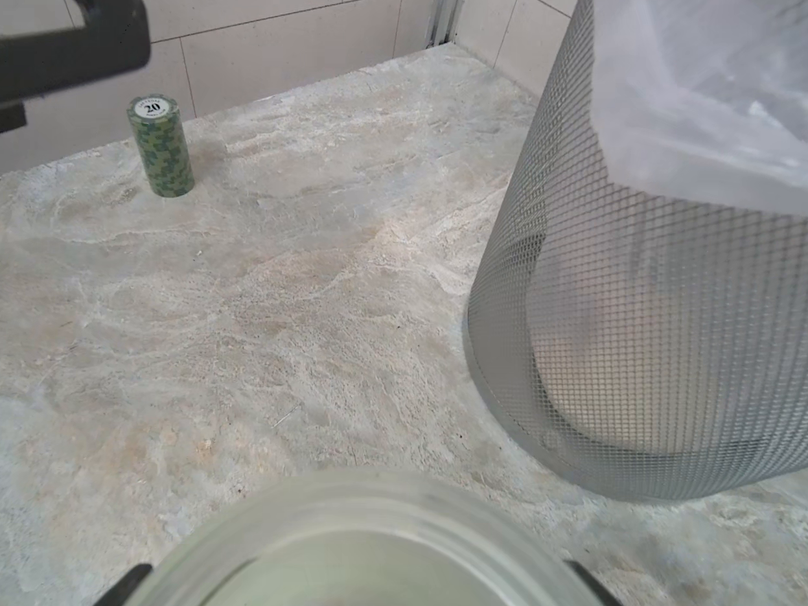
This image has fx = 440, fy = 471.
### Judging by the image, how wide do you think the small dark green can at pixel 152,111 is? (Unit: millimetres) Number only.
39

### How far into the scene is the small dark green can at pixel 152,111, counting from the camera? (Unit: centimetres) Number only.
35.6

